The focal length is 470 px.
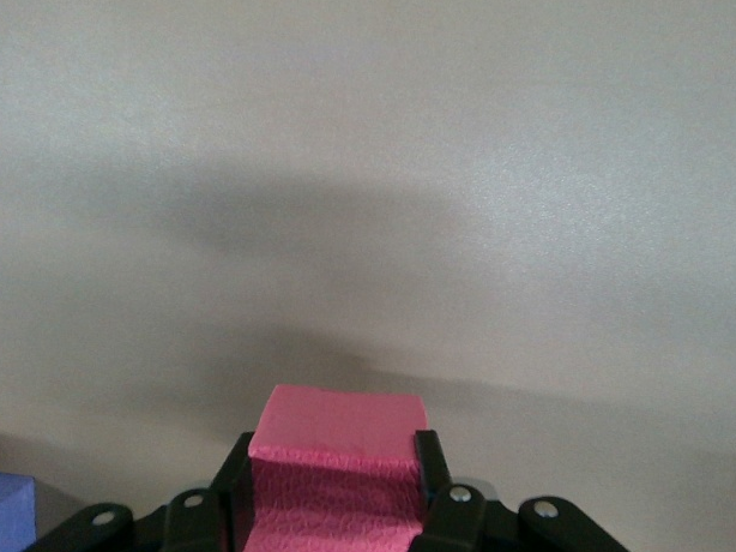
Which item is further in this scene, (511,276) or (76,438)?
(76,438)

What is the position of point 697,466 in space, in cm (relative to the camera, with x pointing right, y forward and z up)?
(16.7, 23.0, -9.6)

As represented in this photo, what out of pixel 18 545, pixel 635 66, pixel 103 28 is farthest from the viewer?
pixel 18 545

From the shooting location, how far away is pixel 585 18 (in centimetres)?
20.7

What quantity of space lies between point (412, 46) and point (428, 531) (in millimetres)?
201

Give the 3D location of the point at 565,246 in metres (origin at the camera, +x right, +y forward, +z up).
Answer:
(0.095, 0.222, 0.014)

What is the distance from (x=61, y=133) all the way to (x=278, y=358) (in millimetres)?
162

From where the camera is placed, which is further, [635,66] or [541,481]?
[541,481]

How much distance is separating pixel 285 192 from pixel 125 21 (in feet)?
0.38

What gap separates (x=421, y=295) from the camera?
0.23 m

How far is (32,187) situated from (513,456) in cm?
29.2

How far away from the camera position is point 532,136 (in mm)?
216

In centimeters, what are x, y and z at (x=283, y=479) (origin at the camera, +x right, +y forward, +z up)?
(-2.4, 13.3, -5.9)

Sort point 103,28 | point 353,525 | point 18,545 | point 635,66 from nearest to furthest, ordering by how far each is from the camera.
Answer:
1. point 353,525
2. point 635,66
3. point 103,28
4. point 18,545

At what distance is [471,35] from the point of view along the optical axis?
0.698 ft

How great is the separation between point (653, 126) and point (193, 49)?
0.723 ft

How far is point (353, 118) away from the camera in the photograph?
22.4cm

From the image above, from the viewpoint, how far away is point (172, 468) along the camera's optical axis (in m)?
0.26

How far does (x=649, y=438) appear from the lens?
0.758 feet

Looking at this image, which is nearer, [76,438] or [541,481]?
[541,481]

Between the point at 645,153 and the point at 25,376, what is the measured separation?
34.8cm

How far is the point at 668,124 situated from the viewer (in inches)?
8.24

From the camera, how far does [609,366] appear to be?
0.23m
